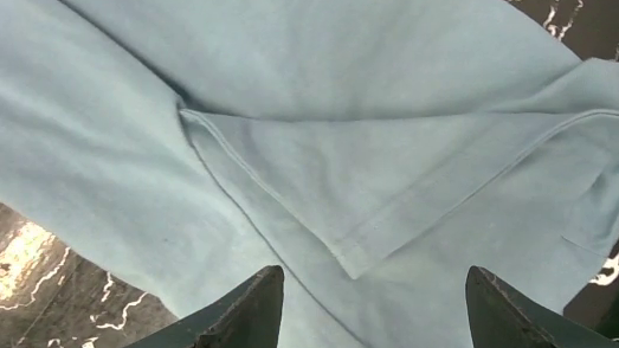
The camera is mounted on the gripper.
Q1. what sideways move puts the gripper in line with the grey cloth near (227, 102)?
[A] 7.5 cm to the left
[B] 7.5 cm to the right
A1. [A] 7.5 cm to the left

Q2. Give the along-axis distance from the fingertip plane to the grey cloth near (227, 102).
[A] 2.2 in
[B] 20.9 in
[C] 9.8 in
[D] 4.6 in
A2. [D] 4.6 in

